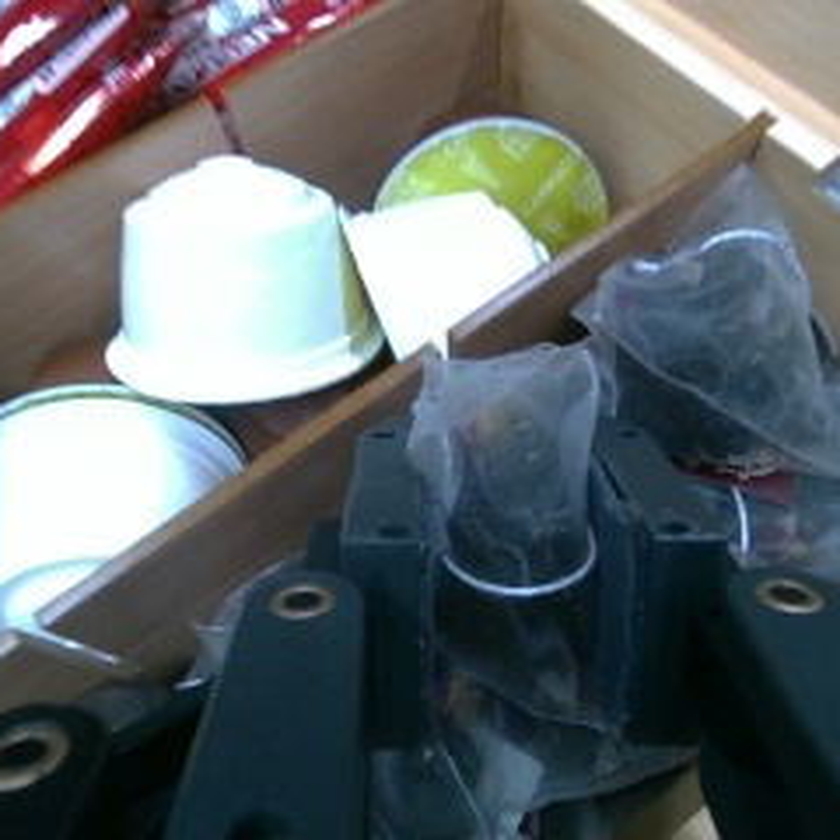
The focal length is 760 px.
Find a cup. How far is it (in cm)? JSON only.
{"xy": [250, 327], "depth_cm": 12.9}
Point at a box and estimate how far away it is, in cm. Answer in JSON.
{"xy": [687, 85], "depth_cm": 13.6}
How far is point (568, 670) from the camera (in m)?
0.087
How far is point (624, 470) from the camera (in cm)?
8.5
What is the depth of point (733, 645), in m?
0.066
